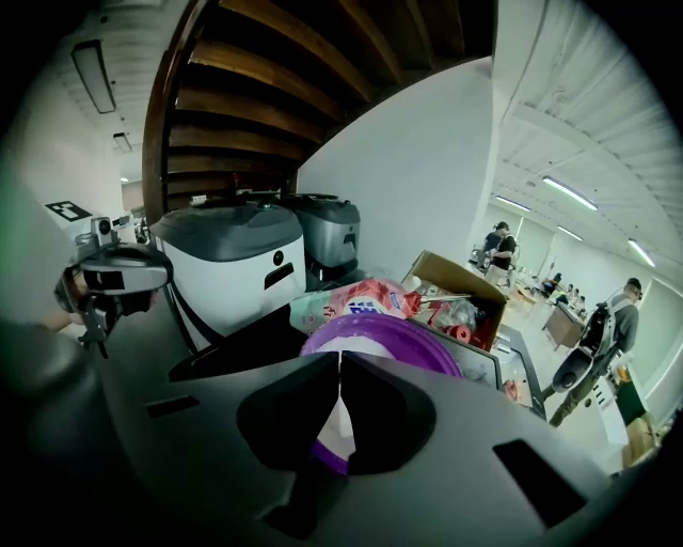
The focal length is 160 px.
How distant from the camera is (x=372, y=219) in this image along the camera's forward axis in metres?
1.330

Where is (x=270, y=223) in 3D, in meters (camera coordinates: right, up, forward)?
(-0.222, 0.158, 0.483)

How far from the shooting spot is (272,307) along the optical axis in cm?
57.2

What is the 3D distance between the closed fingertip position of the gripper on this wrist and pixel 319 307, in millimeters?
214

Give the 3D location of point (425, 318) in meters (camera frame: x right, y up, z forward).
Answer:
(0.318, -0.171, 0.544)

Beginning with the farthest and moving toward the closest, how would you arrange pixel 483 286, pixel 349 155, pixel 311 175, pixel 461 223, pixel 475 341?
pixel 311 175 → pixel 349 155 → pixel 461 223 → pixel 483 286 → pixel 475 341

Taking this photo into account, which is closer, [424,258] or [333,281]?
[424,258]

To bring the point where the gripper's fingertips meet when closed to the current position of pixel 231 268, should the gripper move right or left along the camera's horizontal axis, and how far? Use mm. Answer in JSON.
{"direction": "left", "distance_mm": 295}

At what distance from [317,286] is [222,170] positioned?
4.212ft

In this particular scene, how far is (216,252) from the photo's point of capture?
0.363 metres

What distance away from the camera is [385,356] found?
8.30 inches

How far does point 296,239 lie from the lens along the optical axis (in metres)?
0.623

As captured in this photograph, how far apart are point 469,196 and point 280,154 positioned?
1.597m

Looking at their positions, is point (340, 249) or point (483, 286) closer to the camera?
point (483, 286)

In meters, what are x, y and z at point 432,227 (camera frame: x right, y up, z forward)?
(0.721, 0.355, 1.119)

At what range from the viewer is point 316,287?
106.3 cm

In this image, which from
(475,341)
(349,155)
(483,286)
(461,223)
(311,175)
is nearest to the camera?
(475,341)

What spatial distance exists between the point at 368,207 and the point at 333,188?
0.393m

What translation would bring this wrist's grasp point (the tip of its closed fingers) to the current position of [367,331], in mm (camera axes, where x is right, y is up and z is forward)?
(46, -28, 106)

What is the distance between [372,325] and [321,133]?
168.2 centimetres

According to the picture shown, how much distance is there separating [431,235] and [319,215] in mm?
871

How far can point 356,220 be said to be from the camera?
115.2 cm

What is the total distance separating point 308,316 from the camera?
0.324 meters

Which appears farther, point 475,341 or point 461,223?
point 461,223

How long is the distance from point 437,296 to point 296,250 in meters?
0.708

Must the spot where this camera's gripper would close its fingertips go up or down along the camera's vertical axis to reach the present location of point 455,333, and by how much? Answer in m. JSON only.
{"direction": "down", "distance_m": 0.133}

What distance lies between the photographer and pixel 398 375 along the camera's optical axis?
0.068 m
